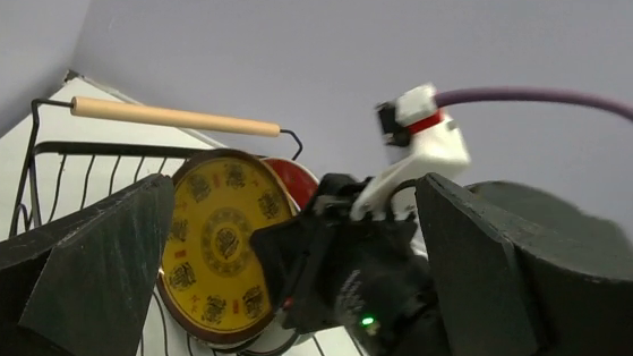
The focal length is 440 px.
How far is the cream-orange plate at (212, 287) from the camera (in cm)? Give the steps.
Physical size ≈ 17.6 cm
Edges: (211, 345), (240, 151)
Size in the image = sqrt((240 - 211)^2 + (345 - 151)^2) = 196 px
Depth = focal length * physical size / size in the image = 440 * 17.6 / 196 = 39.5 cm
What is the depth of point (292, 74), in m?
0.764
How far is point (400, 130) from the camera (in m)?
0.240
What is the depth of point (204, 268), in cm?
41.2
